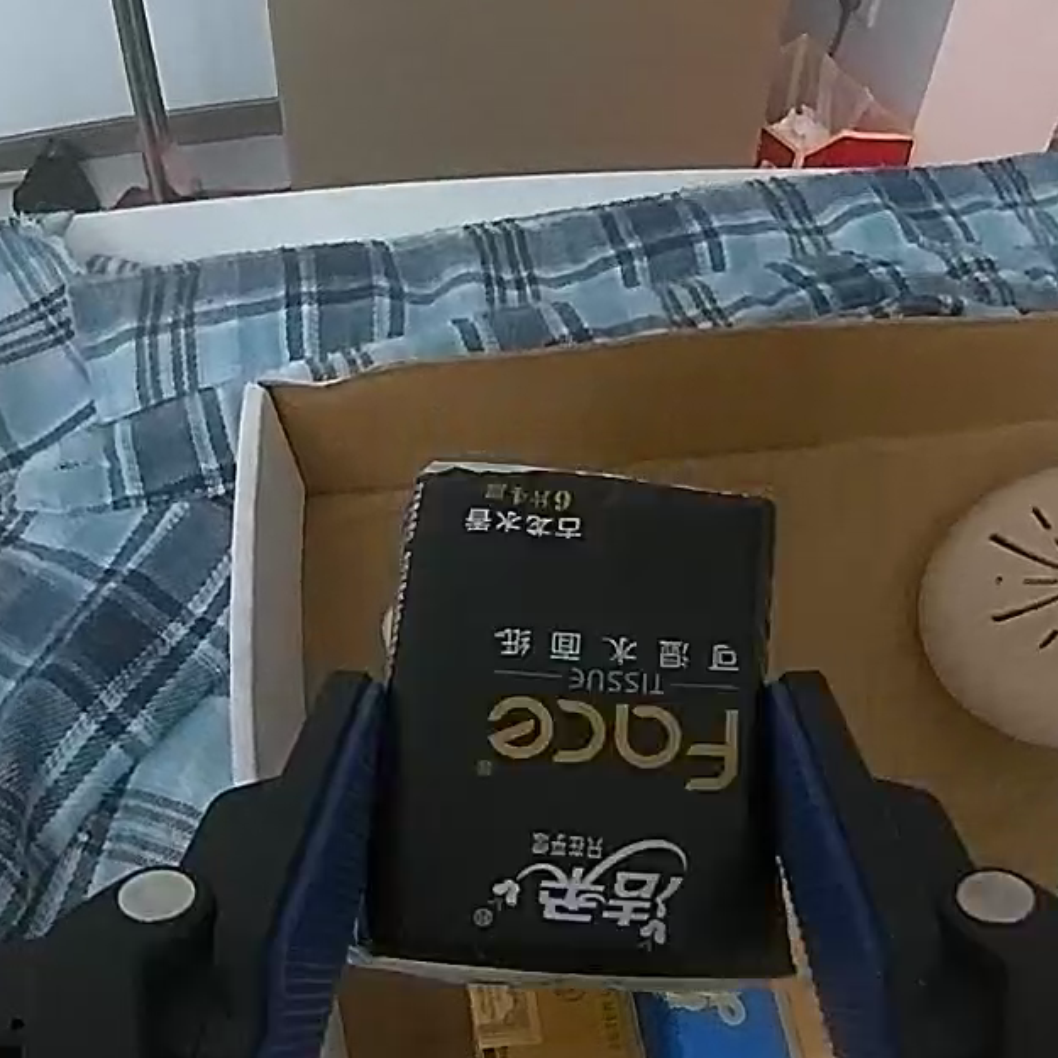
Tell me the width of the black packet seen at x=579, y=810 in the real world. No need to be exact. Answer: about 4 centimetres
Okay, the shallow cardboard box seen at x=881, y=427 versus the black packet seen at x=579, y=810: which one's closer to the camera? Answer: the black packet
